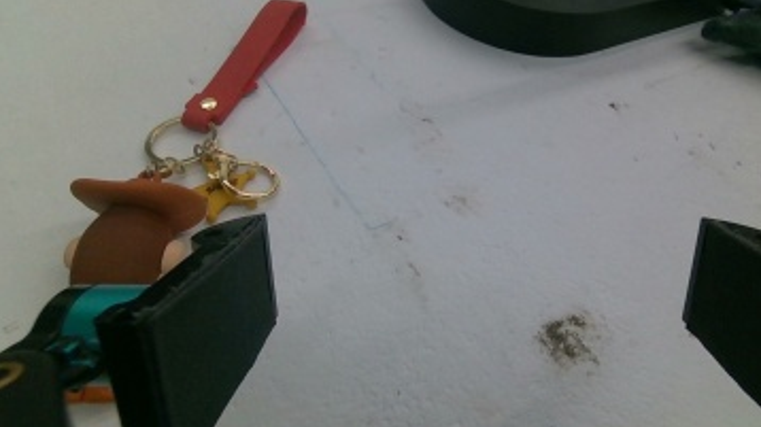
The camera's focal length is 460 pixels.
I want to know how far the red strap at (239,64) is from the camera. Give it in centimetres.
approximately 23.5 centimetres
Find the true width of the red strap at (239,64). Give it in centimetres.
approximately 1.9 centimetres
